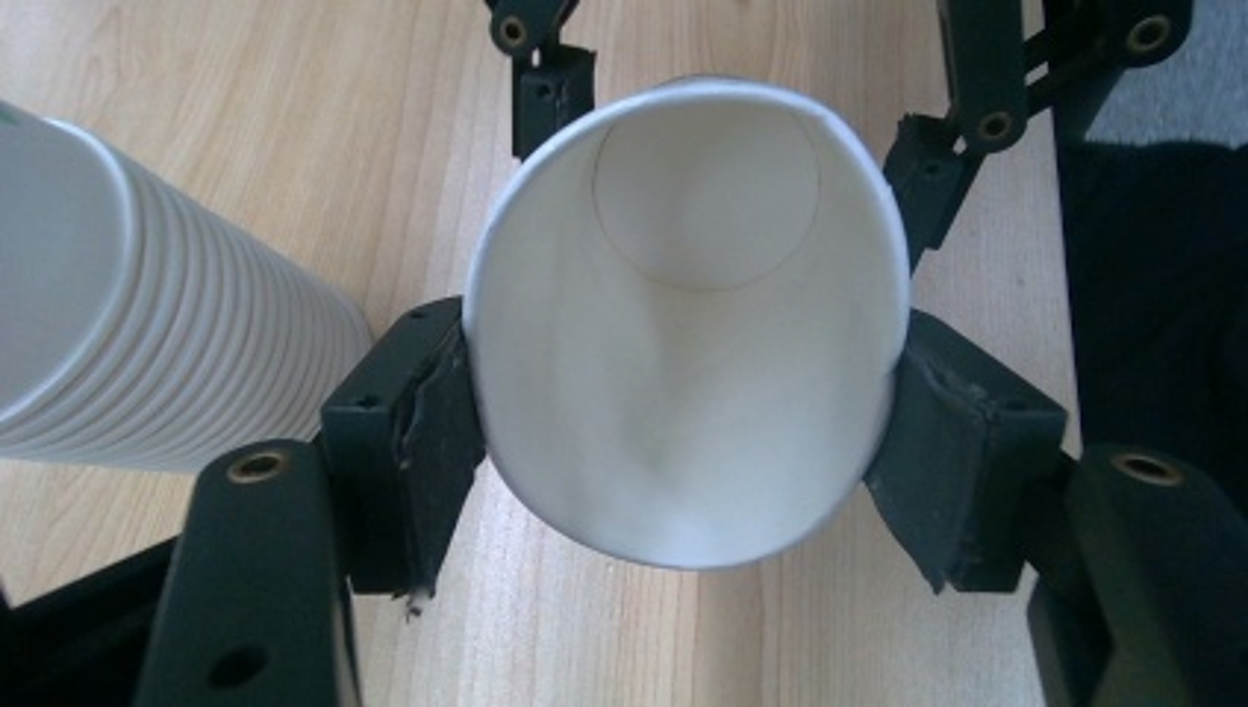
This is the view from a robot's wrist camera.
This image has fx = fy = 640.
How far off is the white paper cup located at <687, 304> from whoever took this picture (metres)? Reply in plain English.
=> The z-distance from the camera to the white paper cup located at <687, 304> is 0.150 metres.
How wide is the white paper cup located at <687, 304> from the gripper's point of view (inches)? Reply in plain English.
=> The width across the white paper cup located at <687, 304> works out to 2.4 inches.
